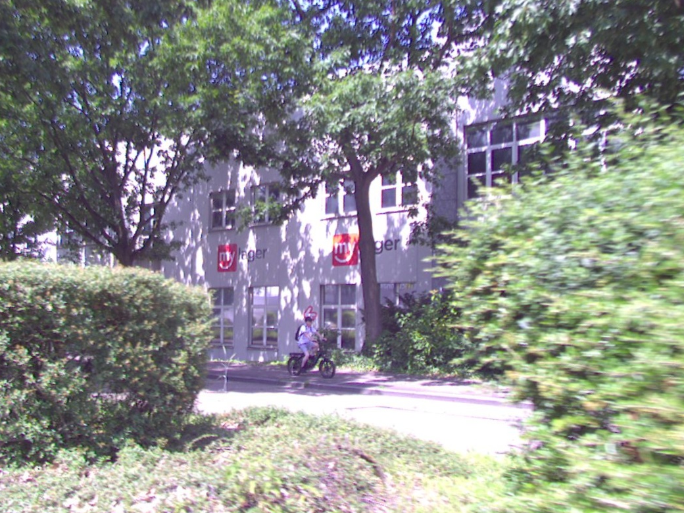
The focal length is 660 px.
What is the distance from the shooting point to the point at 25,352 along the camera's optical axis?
13.7 ft

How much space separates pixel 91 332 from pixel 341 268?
991 inches

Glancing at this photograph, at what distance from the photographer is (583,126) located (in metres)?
3.53

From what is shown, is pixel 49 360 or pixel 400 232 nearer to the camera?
pixel 49 360

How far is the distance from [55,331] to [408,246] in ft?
77.7

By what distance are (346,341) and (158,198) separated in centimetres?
1450

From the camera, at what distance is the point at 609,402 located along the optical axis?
533 inches

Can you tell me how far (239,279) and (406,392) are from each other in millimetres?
19291

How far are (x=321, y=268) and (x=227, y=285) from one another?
20.2ft

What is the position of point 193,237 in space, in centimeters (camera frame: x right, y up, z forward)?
(-816, 102, 3536)

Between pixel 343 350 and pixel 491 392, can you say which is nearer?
pixel 491 392

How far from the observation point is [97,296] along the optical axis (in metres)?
4.61

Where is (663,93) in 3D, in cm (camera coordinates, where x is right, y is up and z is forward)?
(144, 71, 317)

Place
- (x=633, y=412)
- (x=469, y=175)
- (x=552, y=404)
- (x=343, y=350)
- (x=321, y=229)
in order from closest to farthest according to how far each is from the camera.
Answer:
(x=633, y=412) < (x=552, y=404) < (x=343, y=350) < (x=469, y=175) < (x=321, y=229)

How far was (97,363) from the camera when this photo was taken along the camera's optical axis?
180 inches

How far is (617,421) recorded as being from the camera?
11.8 metres

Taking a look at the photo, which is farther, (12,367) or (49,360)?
(12,367)

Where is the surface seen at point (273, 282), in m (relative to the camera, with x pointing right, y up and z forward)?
(-3.37, -1.24, 31.84)

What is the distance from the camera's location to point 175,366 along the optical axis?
200 inches

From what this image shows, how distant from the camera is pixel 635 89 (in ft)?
10.1

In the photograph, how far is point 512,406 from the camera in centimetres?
1380

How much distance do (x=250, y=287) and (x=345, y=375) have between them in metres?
14.9

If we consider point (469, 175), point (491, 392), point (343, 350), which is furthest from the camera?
point (469, 175)
